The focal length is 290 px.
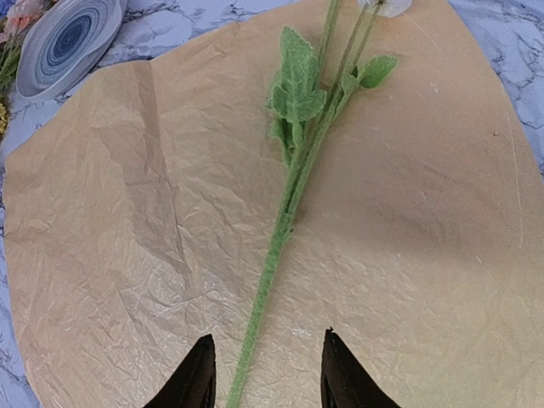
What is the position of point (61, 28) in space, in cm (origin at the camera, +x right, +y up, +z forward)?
(-27.3, 23.3, 27.9)

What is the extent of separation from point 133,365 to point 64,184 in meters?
0.176

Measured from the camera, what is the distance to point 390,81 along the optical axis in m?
0.185

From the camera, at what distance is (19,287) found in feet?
0.777

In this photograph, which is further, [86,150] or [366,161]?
[86,150]

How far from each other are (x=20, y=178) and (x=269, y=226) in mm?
300

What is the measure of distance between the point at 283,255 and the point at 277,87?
105mm

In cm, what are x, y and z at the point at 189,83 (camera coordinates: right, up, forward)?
(-6.1, 9.5, 21.7)

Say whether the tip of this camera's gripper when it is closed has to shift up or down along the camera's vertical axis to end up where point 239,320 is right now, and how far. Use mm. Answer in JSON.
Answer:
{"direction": "down", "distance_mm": 25}

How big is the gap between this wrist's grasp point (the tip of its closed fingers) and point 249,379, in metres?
0.106

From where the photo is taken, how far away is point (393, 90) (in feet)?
0.602

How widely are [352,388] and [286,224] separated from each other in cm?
12.0

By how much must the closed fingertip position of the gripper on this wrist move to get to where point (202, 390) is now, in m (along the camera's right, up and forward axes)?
(-0.020, -0.004, -0.020)

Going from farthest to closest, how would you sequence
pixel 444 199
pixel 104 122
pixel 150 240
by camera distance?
pixel 104 122
pixel 150 240
pixel 444 199

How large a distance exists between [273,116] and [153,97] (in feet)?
0.348

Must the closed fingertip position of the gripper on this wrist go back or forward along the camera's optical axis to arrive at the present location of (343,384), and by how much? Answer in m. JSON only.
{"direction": "back", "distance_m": 0.027}

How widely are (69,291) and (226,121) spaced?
0.675 ft

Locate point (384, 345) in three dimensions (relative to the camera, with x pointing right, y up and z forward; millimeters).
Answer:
(75, -91, 160)

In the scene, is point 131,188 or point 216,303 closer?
point 216,303

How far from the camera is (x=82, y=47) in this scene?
257 mm

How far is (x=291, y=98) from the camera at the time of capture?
0.173m

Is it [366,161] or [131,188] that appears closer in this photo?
[366,161]

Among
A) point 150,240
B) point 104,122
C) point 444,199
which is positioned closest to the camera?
point 444,199

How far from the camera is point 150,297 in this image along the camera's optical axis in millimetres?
197

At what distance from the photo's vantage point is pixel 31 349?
0.220 meters

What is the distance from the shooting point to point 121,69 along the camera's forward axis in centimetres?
22.3

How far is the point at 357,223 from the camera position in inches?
6.89
